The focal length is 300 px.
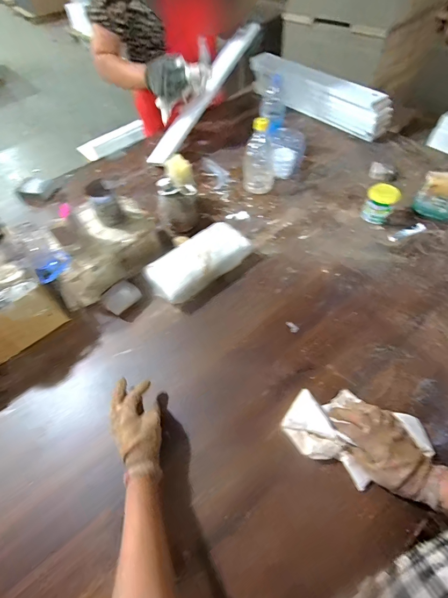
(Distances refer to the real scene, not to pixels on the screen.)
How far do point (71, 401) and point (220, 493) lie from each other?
30.7 centimetres

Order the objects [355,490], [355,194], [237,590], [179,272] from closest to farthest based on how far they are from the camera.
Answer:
[237,590], [355,490], [179,272], [355,194]

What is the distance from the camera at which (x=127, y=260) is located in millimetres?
655

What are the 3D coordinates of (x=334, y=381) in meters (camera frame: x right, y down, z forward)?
(0.198, 0.146, 0.536)

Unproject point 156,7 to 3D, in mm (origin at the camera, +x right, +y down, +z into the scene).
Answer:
(-198, -846, 874)

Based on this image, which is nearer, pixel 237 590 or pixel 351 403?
pixel 237 590

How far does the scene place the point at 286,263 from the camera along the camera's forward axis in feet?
2.28

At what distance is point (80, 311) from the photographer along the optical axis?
651 mm

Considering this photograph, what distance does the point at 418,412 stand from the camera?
1.635ft

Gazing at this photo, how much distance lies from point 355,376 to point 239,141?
0.82 metres

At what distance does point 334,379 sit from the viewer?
53.7 cm

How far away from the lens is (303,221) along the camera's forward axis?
2.535ft

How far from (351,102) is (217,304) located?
80.0cm

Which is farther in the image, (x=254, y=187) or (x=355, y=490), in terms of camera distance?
(x=254, y=187)

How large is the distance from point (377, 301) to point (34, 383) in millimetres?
692

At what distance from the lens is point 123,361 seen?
0.59 m

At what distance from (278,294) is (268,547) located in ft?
1.40

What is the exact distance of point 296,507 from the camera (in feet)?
1.45

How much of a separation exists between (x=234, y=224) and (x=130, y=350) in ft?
1.32

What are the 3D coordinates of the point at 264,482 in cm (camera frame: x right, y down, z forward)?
(6.1, 28.0, 45.9)

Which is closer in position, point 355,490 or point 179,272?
point 355,490

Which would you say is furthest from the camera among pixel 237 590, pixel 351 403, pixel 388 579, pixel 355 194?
pixel 355 194

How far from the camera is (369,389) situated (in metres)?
0.53
